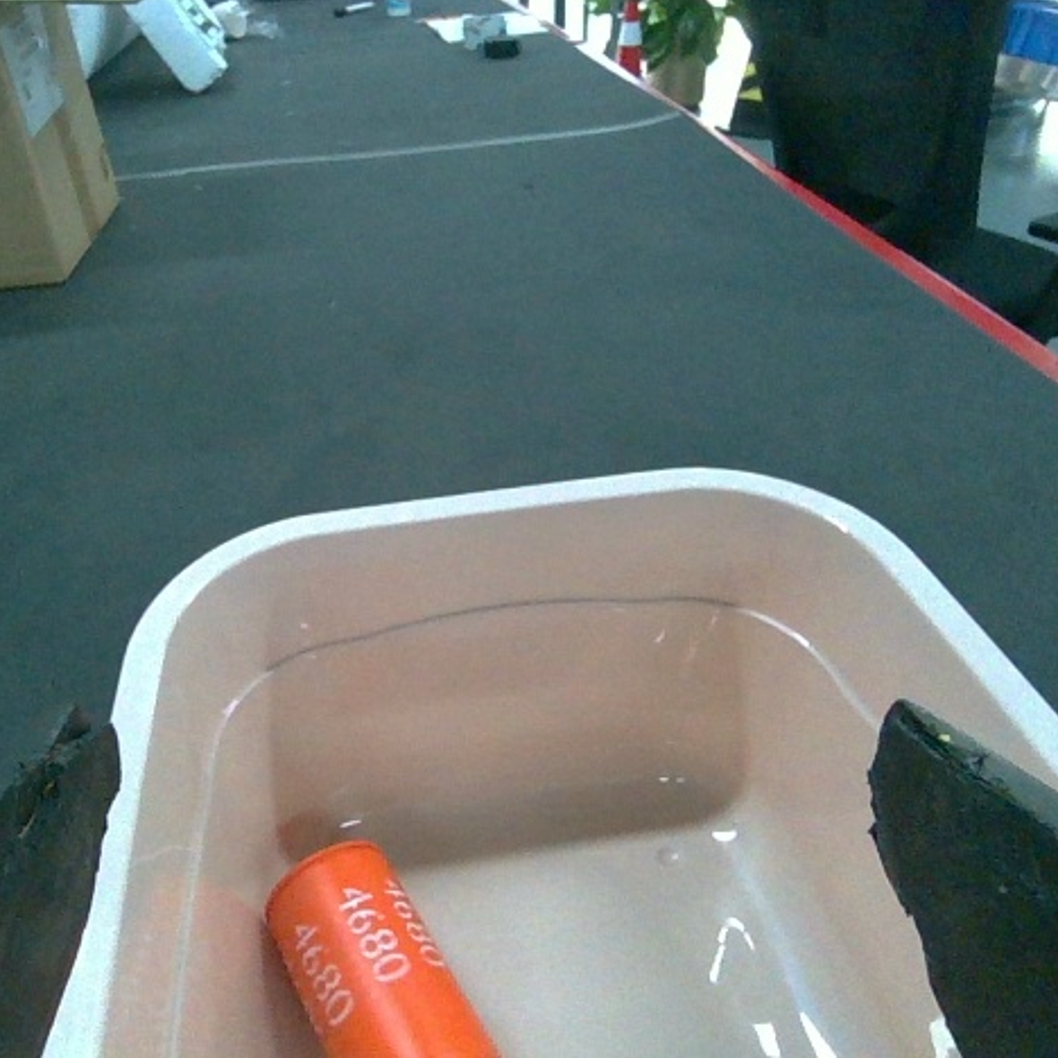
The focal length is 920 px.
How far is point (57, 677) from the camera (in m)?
0.473
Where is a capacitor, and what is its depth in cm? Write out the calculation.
Pixel: (376, 961)
Edge pixels: (307, 1012), (432, 939)
Size in pixels = sqrt((432 - 307)**2 + (1012 - 939)**2) = 145 px
Physical size ~ 4.5 cm
Distance from the camera = focal length * physical size / size in pixels = 920 * 4.5 / 145 = 28.6 cm
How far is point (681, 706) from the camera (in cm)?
34.3
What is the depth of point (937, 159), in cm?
130.5
